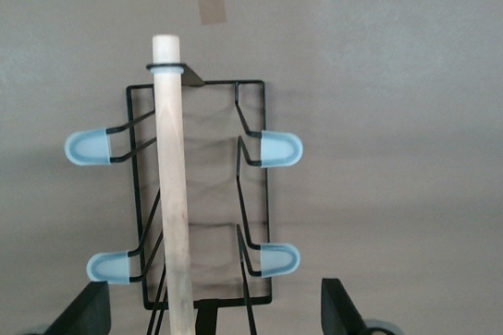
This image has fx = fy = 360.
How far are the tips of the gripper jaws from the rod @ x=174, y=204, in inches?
1.8
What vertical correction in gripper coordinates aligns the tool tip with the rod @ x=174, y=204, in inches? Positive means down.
-1.4
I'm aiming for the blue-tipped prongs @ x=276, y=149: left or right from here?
right
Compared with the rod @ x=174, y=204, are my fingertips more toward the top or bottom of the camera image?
bottom
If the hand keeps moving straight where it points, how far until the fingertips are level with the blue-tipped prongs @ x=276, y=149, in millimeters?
47
